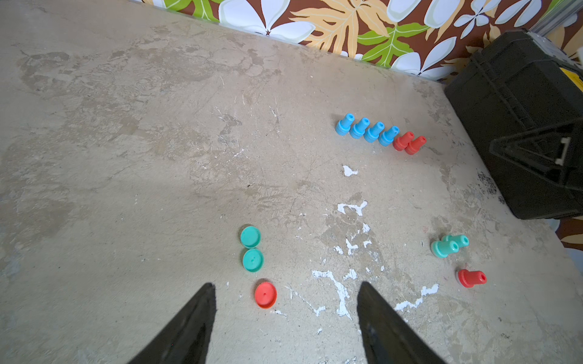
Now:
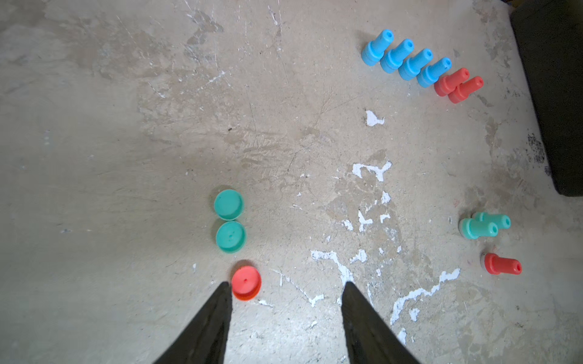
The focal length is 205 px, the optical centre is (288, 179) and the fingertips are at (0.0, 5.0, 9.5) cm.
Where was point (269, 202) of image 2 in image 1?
[278, 234]
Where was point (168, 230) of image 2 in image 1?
[209, 257]
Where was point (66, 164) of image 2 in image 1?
[146, 215]
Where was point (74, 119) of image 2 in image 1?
[152, 187]
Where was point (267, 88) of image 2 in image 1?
[272, 157]
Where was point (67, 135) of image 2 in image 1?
[148, 197]
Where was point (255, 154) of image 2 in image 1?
[266, 201]
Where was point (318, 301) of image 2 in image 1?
[321, 311]
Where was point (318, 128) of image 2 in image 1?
[309, 180]
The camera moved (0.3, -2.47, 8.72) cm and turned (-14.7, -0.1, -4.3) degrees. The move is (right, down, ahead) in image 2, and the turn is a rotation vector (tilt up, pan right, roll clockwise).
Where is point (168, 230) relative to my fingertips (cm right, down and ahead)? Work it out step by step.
Same point in image 1: (209, 257)
Lens distortion: small
Corrected for the turn = (209, 257) rotated by (14.7, 0.1, 4.3) degrees = (210, 195)
Parallax in x = 210 - 168 = 42 px
Pixels from centre = 210 - 288 = -78 px
Depth = (focal length · move right - pixels from centre · move ahead) / parallax = (205 · 0.3 - (-78) · 8.72) / 42 = (61.5 - (-680.16)) / 42 = 741.66 / 42 = 17.7 cm
Right of the camera ≈ -10.4 cm
Down from the camera ≈ 4.1 cm
From the fingertips = (right, down, depth) - fingertips = (-10.4, 4.1, 17.7) - (0.0, 5.0, 9.5) = (-10.4, -0.9, 8.2) cm
Between the fingers? no
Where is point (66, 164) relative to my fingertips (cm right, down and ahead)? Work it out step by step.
Same point in image 1: (146, 215)
Lens distortion: small
Corrected for the turn = (146, 215) rotated by (14.7, 0.1, 4.3) degrees = (147, 151)
Parallax in x = 147 - 66 = 81 px
Pixels from centre = 147 - 288 = -141 px
Depth = (focal length · move right - pixels from centre · move ahead) / parallax = (205 · 0.3 - (-141) · 8.72) / 81 = (61.5 - (-1229.52)) / 81 = 1291.02 / 81 = 15.9 cm
Right of the camera = (x - centre x) · depth / focal length = (66 - 288) · 15.9 / 205 = -17.2 cm
Down from the camera = (y - centre y) · depth / focal length = (164 - 179) · 15.9 / 205 = -1.2 cm
From the fingertips = (right, down, depth) - fingertips = (-17.2, -1.2, 15.9) - (0.0, 5.0, 9.5) = (-17.2, -6.2, 6.4) cm
Between the fingers? no
